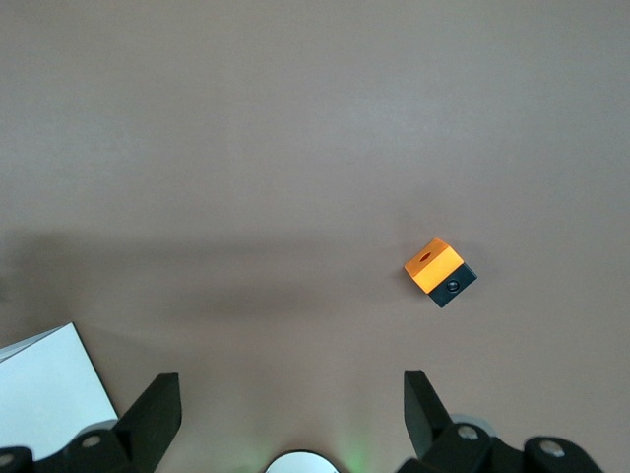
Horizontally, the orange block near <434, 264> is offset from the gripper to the right.
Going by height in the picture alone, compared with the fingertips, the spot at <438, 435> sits lower.
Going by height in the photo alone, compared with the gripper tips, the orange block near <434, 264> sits higher.
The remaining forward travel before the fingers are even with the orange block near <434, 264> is 39 cm.
